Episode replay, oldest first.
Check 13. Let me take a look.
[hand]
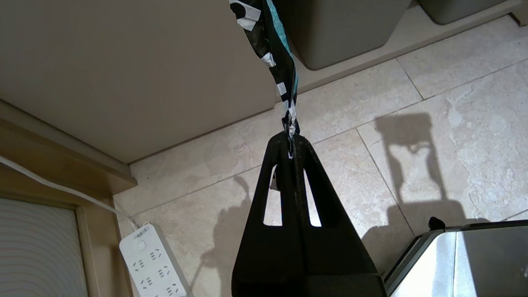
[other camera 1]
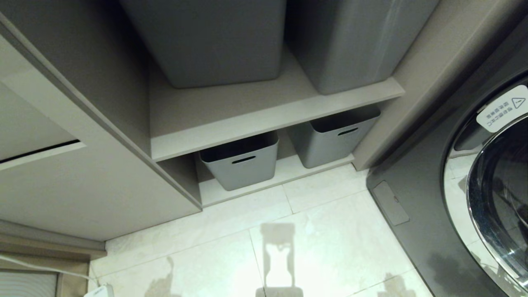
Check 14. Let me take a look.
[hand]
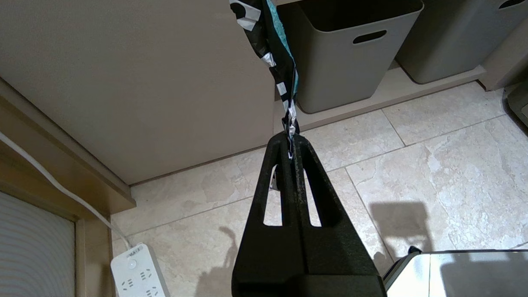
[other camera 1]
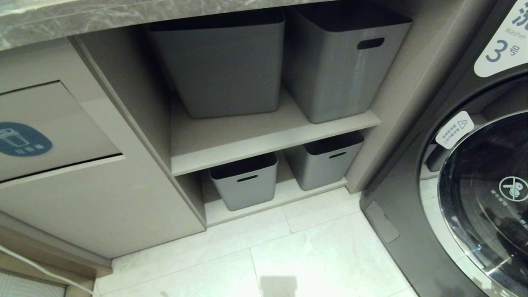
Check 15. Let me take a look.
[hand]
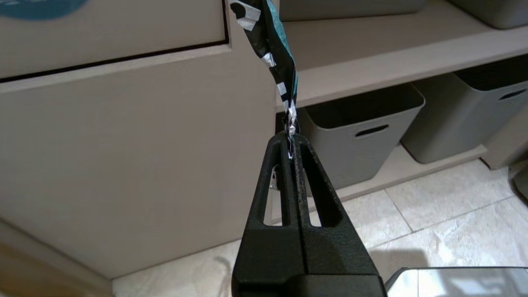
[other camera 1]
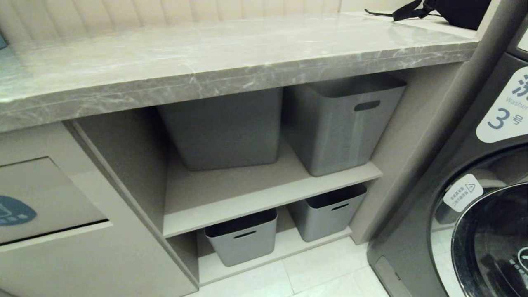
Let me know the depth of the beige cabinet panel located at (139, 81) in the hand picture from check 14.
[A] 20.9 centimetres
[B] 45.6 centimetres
[B] 45.6 centimetres

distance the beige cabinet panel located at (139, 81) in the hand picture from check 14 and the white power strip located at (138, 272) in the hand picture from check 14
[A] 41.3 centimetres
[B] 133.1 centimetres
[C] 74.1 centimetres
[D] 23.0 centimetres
[A] 41.3 centimetres

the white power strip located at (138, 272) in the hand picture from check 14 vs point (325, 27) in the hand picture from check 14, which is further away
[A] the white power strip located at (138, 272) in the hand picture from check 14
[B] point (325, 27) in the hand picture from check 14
[B] point (325, 27) in the hand picture from check 14

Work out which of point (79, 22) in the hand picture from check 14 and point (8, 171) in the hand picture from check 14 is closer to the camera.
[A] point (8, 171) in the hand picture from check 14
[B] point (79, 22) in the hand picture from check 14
[B] point (79, 22) in the hand picture from check 14

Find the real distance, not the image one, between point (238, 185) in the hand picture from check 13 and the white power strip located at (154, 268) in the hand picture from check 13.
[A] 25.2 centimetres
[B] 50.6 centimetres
[A] 25.2 centimetres

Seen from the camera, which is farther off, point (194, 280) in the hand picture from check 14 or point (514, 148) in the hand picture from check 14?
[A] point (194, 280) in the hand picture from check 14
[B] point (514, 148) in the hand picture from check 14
[B] point (514, 148) in the hand picture from check 14

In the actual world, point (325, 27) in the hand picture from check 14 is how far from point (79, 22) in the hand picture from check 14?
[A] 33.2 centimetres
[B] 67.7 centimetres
[B] 67.7 centimetres

